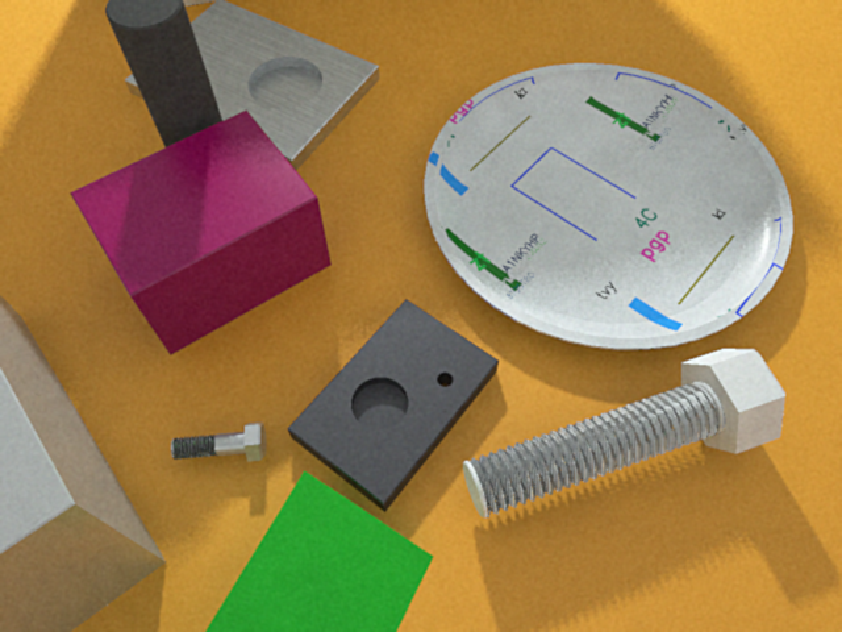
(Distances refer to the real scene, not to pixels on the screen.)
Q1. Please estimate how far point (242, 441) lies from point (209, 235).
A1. 3in

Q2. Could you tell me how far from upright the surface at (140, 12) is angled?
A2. 90°

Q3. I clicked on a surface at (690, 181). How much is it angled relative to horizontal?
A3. 0°

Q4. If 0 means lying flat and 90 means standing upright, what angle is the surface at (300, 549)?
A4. 28°

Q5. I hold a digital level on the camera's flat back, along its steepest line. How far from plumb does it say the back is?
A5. 60°

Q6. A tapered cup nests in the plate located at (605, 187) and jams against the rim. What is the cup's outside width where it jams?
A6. 6in

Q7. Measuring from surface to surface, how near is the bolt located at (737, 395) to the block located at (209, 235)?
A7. 4in

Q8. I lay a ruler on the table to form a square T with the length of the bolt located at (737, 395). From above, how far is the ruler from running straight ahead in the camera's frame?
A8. 19°

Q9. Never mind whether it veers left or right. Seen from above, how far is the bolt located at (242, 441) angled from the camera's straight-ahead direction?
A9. 85°

